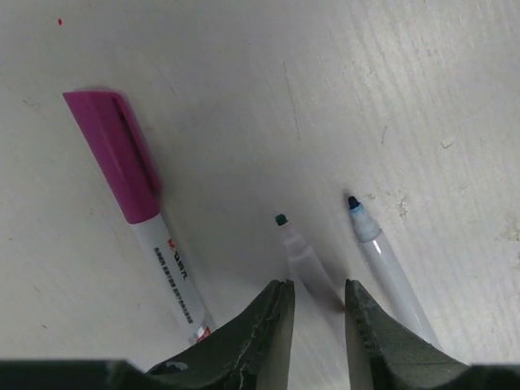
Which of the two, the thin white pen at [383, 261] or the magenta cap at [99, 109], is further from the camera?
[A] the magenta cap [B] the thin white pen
B
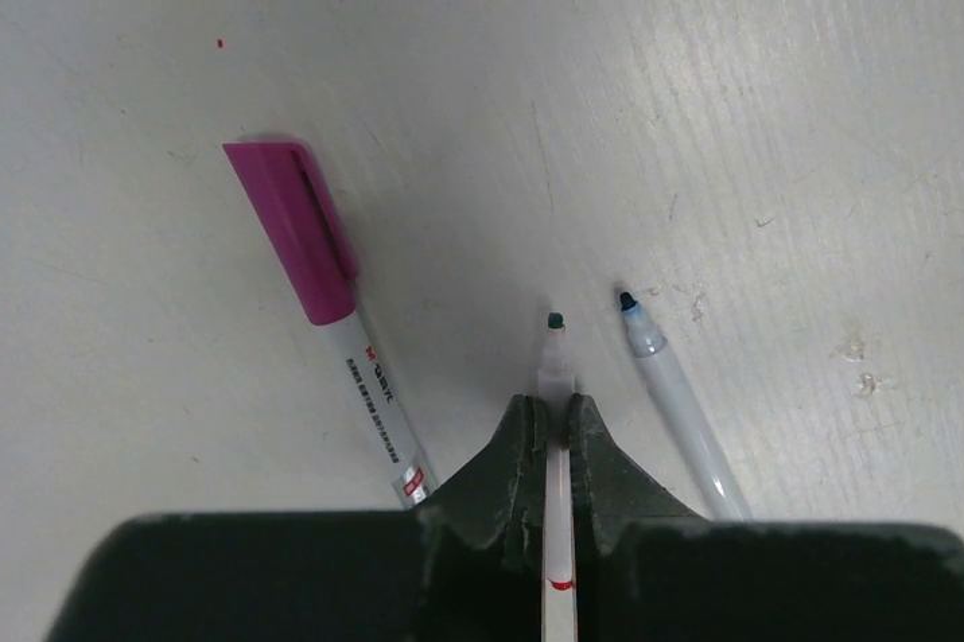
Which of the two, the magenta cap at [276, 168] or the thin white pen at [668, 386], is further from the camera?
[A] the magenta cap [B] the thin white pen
B
